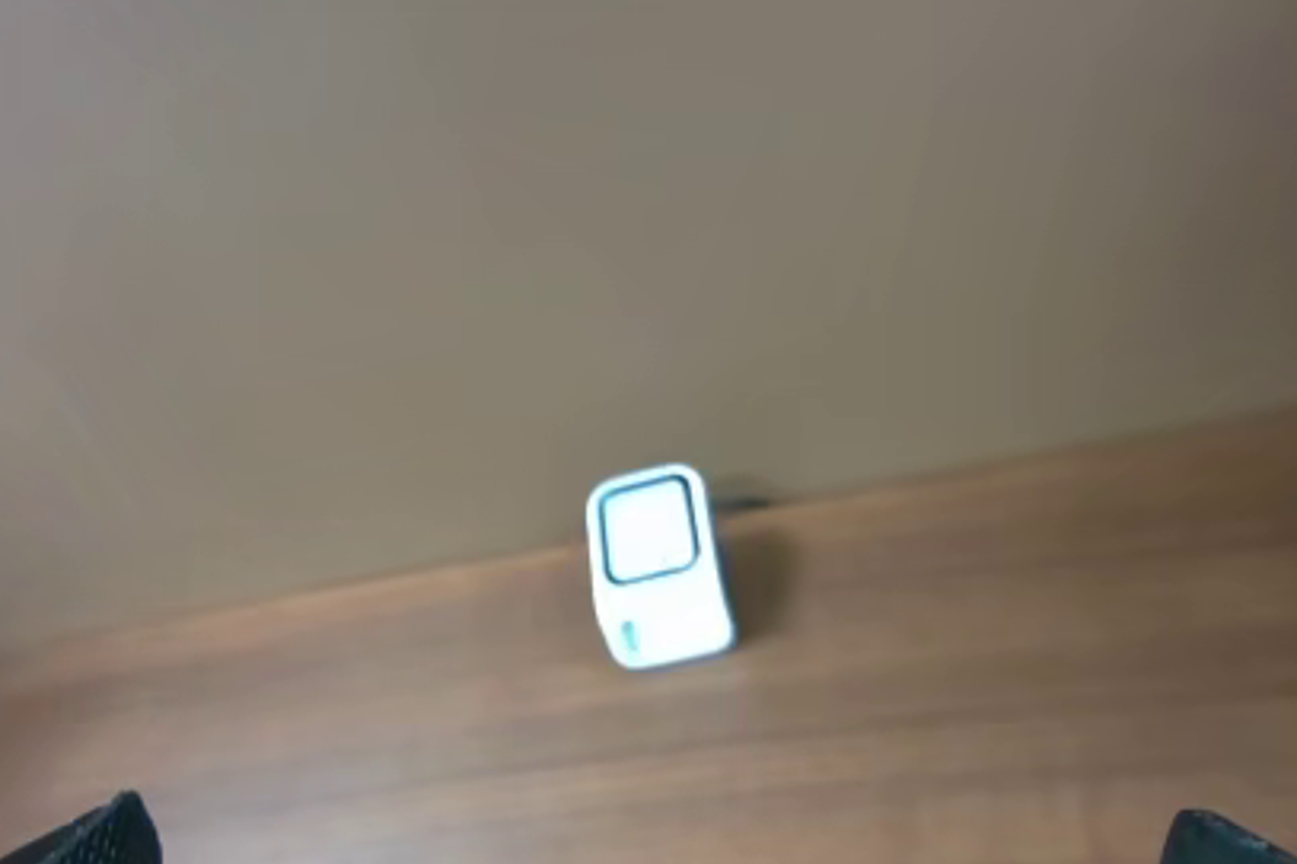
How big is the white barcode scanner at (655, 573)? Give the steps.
Actual span ≈ 13.9 cm
Opposite edges: (636, 474), (673, 662)
Apparent span = √((673 − 636)² + (662 − 474)²) = 192 px
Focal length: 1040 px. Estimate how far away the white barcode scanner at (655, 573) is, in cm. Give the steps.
Depth = focal length × actual span / apparent span = 1040 × 13.9 / 192 = 75.3 cm
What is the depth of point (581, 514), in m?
0.863
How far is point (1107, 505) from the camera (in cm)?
72.6
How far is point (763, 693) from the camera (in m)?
0.694
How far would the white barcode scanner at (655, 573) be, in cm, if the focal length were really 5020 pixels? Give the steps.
Depth = focal length × actual span / apparent span = 5020 × 13.9 / 192 = 363.4 cm
